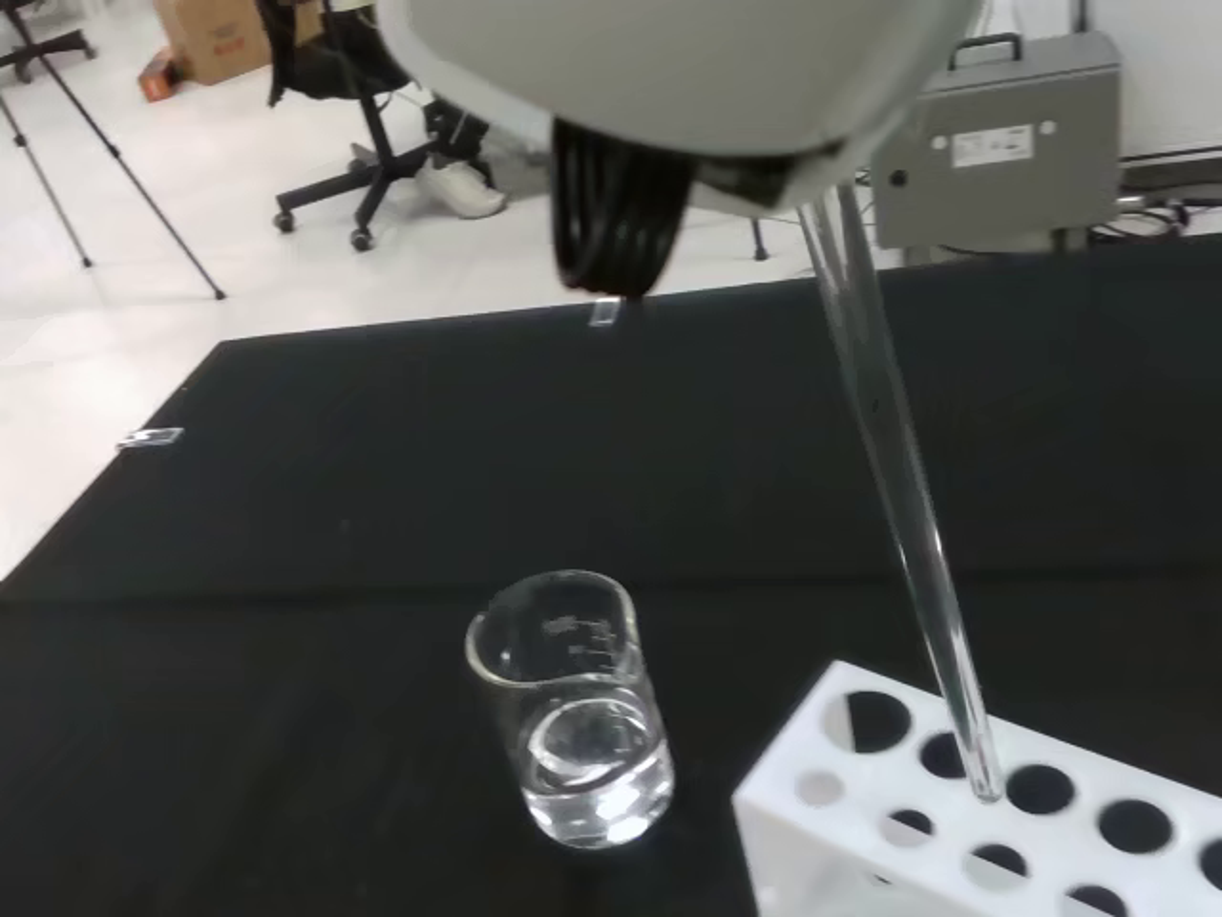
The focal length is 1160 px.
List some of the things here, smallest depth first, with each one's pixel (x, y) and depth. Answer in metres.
1. white test tube rack: [827, 830], 0.376 m
2. clear glass beaker: [558, 660], 0.503 m
3. gray metal box: [1028, 142], 2.330 m
4. black office chair: [348, 60], 2.989 m
5. cardboard box: [157, 81], 4.768 m

